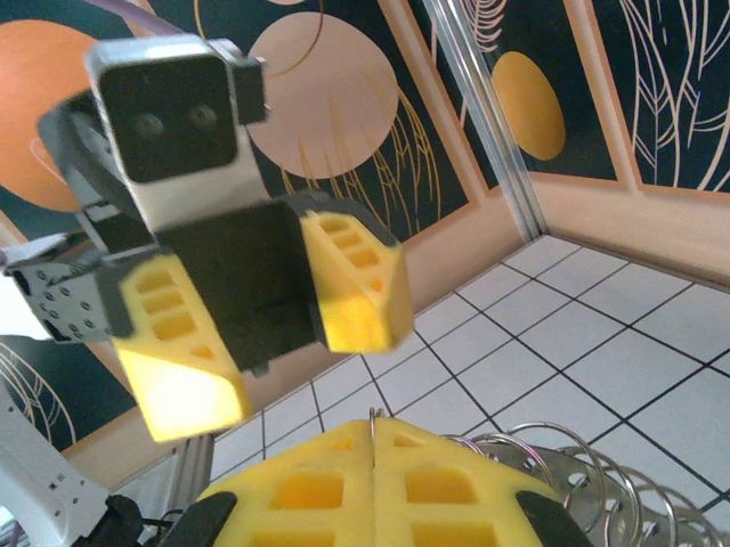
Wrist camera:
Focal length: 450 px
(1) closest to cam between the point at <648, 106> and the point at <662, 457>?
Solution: The point at <662, 457>
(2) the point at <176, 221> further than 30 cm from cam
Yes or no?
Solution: No
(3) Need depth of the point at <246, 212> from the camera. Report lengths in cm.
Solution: Around 18.0 cm
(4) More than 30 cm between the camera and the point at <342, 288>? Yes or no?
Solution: No
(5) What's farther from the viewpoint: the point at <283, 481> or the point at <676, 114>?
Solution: The point at <676, 114>
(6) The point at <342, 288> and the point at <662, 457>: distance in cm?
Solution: Around 38.8 cm
